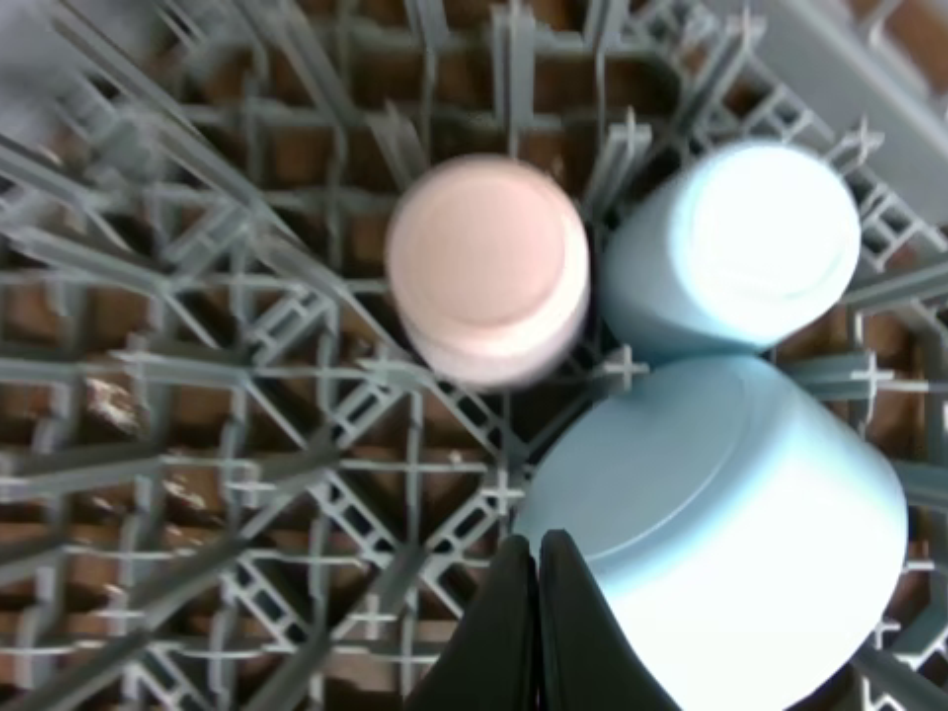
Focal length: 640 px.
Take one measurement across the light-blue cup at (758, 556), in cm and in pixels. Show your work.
Physical size ≈ 10.4 cm
Endpoints: (609, 399), (850, 653)
Size in the image = sqrt((850 - 609)^2 + (653 - 399)^2) = 350 px
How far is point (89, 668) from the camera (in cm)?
24.5
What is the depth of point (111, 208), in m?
0.278
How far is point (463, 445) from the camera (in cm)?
27.5
